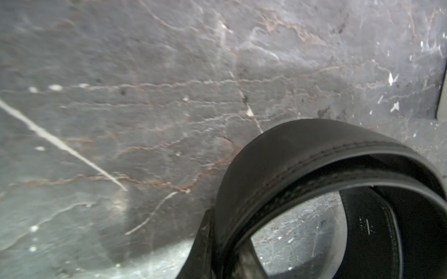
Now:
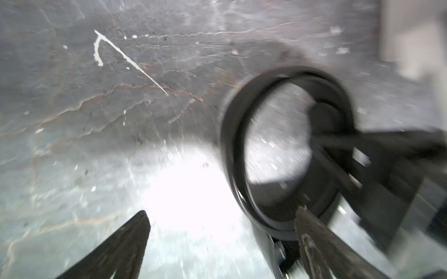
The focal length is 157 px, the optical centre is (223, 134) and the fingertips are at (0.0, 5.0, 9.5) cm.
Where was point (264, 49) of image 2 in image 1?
[295, 106]
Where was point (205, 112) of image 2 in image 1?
[193, 209]
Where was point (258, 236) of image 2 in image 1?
out of view
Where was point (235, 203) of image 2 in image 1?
out of view
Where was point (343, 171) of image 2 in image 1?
out of view
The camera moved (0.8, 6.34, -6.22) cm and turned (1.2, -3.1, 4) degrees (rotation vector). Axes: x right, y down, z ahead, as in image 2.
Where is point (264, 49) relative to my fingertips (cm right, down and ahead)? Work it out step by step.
Same point in image 1: (295, 106)
Lens distortion: small
With the camera's turn undone = (295, 106) rotated by (-1.2, 3.1, -4) degrees = (303, 103)
Disparity in y = 103 - 49 = 54 px
Pixels from centre = 103 - 134 = -31 px
Depth = (focal length * move down - pixels from centre * move ahead) / disparity = (157 * 6.34 - (-31) * (-6.22)) / 54 = (995.38 - 192.82) / 54 = 802.56 / 54 = 14.9 cm
Right of the camera: about 4.0 cm
Down from the camera: about -7.6 cm
Offset = (right, down, depth) - fingertips = (4.0, -7.6, 14.9) - (0.0, 5.0, 9.5) = (4.0, -12.6, 5.4) cm
Would the fingertips close on that exact spot? no
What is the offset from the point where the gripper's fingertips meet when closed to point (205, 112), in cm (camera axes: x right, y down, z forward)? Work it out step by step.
Same point in image 1: (193, 209)
Lens distortion: small
With the camera's turn undone = (193, 209) rotated by (-1.2, 3.1, -4) degrees = (207, 214)
Disparity in y = 214 - 112 = 102 px
Pixels from centre = 214 - 134 = 80 px
Depth = (focal length * move down - pixels from centre * move ahead) / disparity = (157 * 6.34 - 80 * (-6.22)) / 102 = (995.38 - (-497.6)) / 102 = 1492.98 / 102 = 14.6 cm
Right of the camera = (x - centre x) * depth / focal length = (205 - 223) * 14.6 / 157 = -1.7 cm
Down from the camera = (y - centre y) * depth / focal length = (112 - 134) * 14.6 / 157 = -2.0 cm
Offset = (right, down, depth) - fingertips = (-1.7, -2.0, 14.6) - (0.0, 5.0, 9.5) = (-1.7, -7.0, 5.1) cm
Would the fingertips close on that exact spot? no
